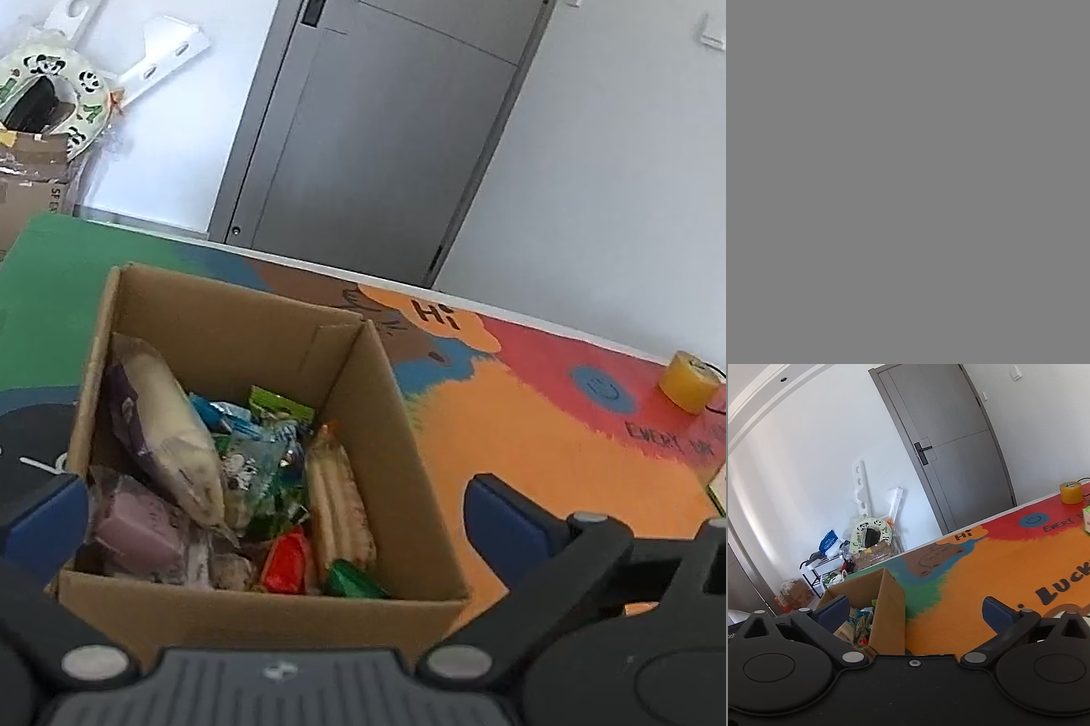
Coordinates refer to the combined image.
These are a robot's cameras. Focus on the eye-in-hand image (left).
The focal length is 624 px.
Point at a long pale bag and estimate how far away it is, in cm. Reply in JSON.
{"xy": [172, 436], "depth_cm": 27.4}
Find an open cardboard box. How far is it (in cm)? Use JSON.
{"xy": [394, 444], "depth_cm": 30.4}
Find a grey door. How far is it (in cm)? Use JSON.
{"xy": [419, 52], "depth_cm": 182.9}
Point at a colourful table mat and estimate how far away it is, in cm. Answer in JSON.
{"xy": [535, 427], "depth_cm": 52.9}
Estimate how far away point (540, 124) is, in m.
1.756
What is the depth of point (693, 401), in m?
0.667
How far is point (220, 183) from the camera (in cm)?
201.1
